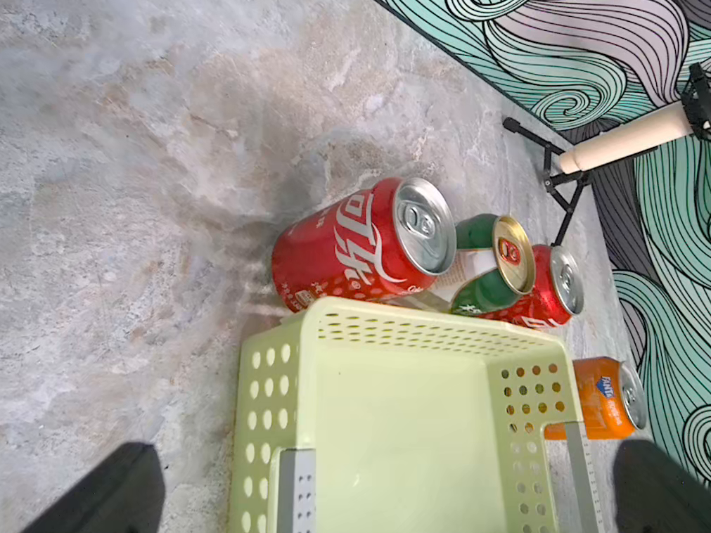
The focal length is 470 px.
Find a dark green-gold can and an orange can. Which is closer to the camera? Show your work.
Dark green-gold can: at (490, 278), depth: about 32.1 cm
Orange can: at (612, 397), depth: about 40.1 cm
Comparison: 32.1 < 40.1
Closer to the camera: dark green-gold can
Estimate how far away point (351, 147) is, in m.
0.417
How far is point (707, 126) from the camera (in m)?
0.472
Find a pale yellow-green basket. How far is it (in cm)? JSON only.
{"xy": [392, 497], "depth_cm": 33.4}
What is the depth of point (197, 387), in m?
0.264
